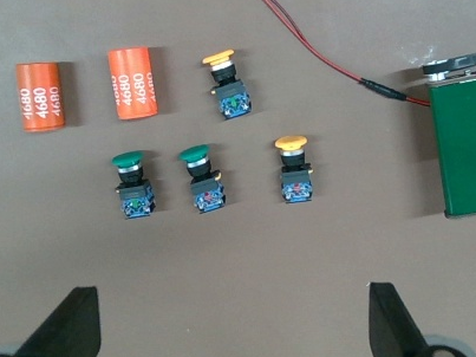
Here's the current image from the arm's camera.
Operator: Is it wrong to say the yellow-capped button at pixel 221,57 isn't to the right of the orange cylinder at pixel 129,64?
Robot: Yes
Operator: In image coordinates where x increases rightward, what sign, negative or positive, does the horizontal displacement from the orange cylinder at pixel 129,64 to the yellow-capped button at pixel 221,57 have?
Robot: Positive
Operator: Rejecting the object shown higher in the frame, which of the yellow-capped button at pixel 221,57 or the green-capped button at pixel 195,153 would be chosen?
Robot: The green-capped button
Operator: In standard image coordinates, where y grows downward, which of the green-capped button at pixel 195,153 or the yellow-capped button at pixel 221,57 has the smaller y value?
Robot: The yellow-capped button
